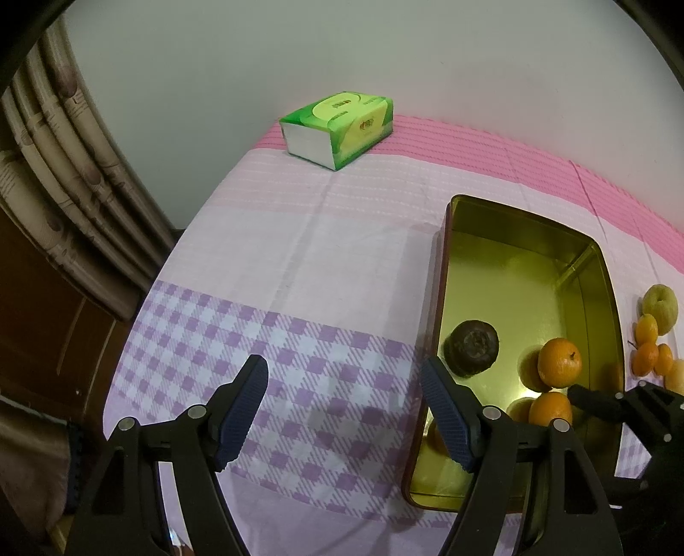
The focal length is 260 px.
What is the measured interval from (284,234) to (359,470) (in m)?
0.223

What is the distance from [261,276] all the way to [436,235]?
0.171 m

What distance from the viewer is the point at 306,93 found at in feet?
1.240

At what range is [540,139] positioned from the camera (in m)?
0.312

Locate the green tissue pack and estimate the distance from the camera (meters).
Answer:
(338, 128), 0.262 meters

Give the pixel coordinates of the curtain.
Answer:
(64, 180)

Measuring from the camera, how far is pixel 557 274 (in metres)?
0.209

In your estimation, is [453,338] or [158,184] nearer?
[453,338]

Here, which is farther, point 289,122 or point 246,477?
point 289,122

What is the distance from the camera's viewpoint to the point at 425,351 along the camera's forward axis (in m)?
0.190

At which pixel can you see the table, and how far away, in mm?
(299, 257), 243 mm

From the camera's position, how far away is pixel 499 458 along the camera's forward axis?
52 millimetres

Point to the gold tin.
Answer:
(586, 274)

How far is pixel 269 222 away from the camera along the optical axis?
0.887ft

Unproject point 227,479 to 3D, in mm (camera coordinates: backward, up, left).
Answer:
(-150, -146, 90)

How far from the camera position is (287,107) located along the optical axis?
0.411 meters

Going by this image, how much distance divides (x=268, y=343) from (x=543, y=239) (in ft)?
0.907

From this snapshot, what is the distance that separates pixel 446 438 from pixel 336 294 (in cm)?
15.6

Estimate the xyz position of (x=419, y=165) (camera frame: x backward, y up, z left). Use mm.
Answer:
(-303, 161, -97)

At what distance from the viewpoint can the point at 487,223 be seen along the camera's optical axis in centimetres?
21.7

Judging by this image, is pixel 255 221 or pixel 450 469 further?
pixel 255 221
